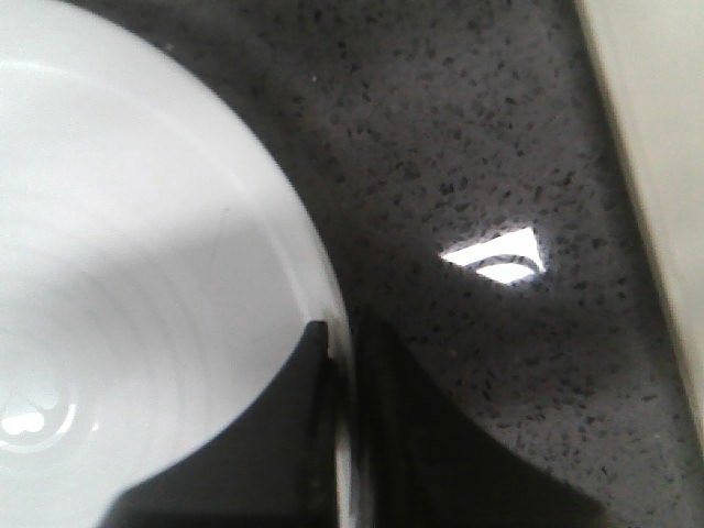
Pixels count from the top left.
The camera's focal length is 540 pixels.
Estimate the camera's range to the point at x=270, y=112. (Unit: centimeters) approx. 12.6 centimeters
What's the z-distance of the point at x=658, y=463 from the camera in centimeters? approx. 13.5 centimeters
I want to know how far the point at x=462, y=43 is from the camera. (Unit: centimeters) approx. 12.3 centimeters
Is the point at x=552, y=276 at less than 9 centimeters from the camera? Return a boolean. false
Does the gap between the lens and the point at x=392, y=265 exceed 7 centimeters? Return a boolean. true
